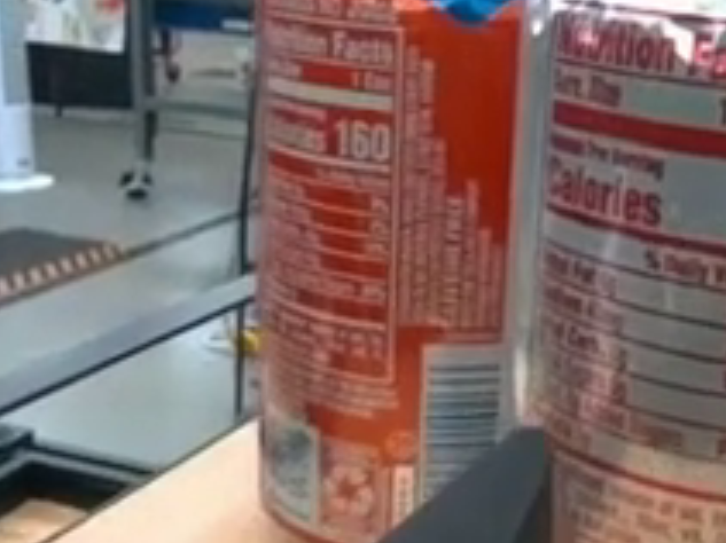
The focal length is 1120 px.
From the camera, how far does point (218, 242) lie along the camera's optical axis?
3852 mm

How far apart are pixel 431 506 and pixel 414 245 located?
0.10m

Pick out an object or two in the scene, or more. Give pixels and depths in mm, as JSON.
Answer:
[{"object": "red Fanta can", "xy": [397, 204], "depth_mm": 182}]

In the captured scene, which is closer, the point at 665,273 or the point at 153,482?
the point at 665,273

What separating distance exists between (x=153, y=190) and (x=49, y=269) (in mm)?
964

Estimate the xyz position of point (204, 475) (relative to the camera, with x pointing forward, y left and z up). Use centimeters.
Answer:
(24.7, 3.2, -4.3)

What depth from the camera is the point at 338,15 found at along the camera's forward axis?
0.18 meters

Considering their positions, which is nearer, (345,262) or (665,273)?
(665,273)

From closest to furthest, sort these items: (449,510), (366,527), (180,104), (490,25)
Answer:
(449,510)
(490,25)
(366,527)
(180,104)

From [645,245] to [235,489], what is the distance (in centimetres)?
14.7

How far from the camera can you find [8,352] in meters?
2.96

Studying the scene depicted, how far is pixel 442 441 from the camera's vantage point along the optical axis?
19.2cm

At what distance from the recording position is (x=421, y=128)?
0.18 meters

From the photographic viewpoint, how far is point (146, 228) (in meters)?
3.99

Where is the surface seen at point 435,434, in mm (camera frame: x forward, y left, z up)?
(192, -13, -28)

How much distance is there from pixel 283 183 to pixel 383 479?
0.174ft

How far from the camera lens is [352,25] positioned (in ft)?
0.58

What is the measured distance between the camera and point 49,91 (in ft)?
18.35
